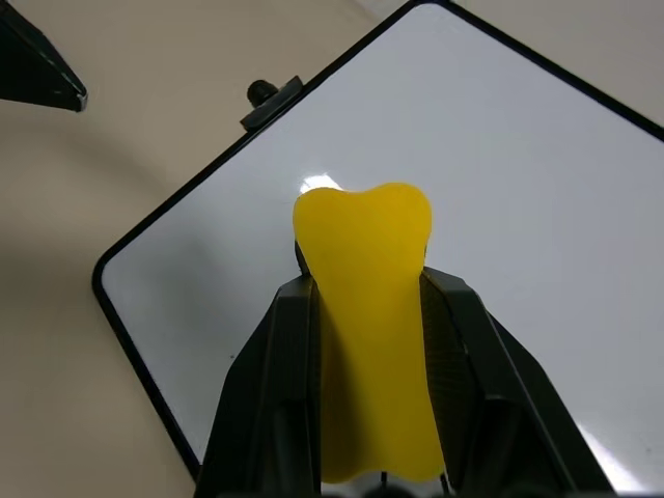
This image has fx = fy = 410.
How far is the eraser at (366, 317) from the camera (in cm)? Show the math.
True size ≈ 6.4 cm
Edge pixels: (360, 192), (375, 470)
Apparent size = √((375 − 360)² + (470 − 192)²) = 278 px
Depth = focal length × true size ÷ apparent size = 410 × 6.4 ÷ 278 = 9.4 cm
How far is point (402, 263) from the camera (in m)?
0.097
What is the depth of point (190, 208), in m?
0.174
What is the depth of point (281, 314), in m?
0.076
